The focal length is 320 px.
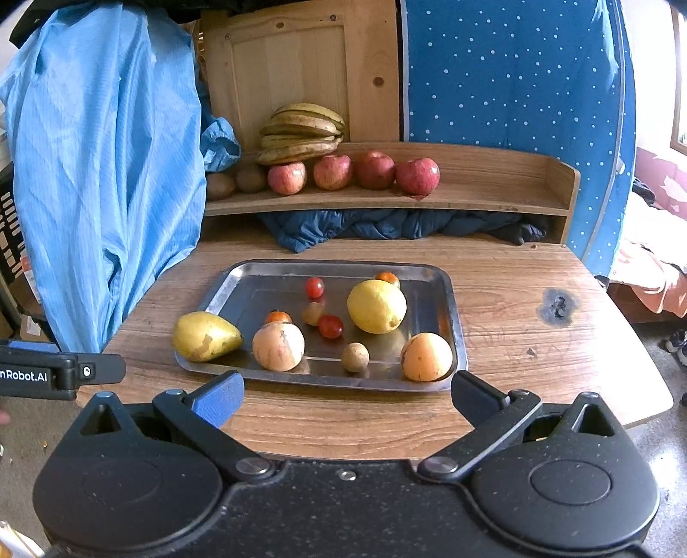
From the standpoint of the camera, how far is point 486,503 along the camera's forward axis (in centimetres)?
4.3

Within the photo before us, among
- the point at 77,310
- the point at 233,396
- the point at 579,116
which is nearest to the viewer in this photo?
the point at 233,396

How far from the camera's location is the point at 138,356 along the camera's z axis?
1.047ft

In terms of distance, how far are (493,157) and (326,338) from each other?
0.447 meters

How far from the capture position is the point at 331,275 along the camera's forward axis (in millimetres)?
432

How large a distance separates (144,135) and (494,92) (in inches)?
22.58

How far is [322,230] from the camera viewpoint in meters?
0.502

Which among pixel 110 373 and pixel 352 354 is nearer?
pixel 110 373

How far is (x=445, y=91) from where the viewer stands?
0.451 meters

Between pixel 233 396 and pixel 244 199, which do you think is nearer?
pixel 233 396

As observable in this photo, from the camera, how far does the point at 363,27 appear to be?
0.397 metres

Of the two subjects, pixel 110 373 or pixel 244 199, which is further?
pixel 244 199

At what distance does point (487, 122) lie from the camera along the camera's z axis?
1.564 ft

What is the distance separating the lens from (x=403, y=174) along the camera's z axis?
0.470 metres

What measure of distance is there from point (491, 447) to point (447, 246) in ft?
1.509

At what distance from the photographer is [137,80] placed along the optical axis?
1.017ft

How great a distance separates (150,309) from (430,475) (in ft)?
1.478

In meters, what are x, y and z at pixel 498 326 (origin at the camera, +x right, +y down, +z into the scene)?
(0.173, 0.036, 0.340)

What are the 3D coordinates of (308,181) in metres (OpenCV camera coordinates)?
(-0.071, -0.200, 0.538)

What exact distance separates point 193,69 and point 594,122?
2.495 feet

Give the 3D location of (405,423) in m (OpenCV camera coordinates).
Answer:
(0.049, 0.110, 0.255)

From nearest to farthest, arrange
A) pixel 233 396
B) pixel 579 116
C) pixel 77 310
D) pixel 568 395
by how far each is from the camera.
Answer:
pixel 233 396 < pixel 568 395 < pixel 77 310 < pixel 579 116

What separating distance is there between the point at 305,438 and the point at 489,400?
7.73 inches
